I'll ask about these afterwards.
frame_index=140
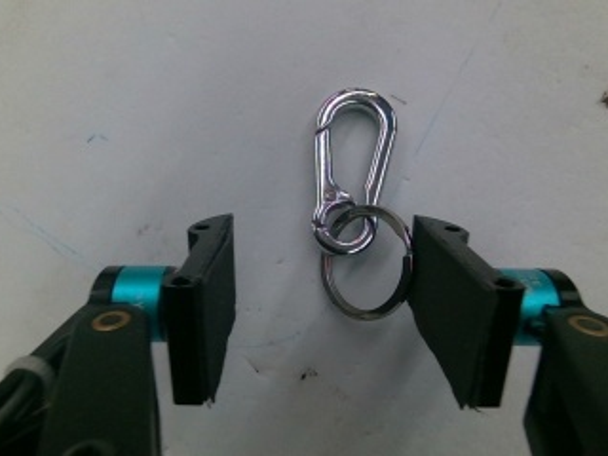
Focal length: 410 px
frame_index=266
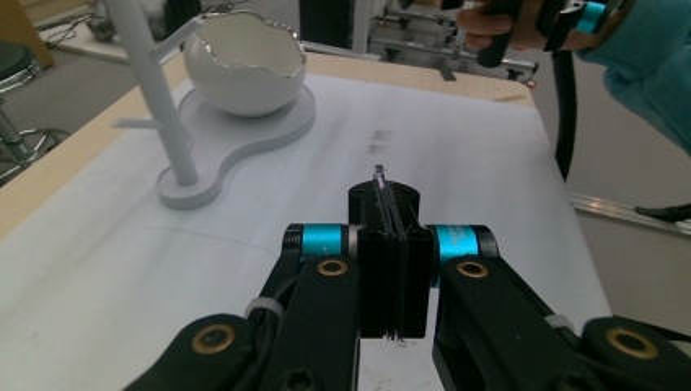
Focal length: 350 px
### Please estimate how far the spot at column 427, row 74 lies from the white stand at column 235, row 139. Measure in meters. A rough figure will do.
0.37

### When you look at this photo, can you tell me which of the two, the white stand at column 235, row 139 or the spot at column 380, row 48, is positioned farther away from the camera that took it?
spot at column 380, row 48

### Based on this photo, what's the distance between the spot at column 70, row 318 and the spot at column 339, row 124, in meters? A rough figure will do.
0.33

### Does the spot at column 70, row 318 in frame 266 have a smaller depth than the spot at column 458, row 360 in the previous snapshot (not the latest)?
No.

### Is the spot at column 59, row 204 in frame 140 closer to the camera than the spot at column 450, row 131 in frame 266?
Yes.

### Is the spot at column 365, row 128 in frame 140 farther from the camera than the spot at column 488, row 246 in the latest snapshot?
Yes.

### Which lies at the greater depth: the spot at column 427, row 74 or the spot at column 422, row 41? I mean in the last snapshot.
spot at column 422, row 41

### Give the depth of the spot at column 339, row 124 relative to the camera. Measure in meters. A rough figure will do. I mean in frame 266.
0.45

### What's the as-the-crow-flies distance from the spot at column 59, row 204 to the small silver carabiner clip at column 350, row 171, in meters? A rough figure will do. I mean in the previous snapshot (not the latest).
0.09

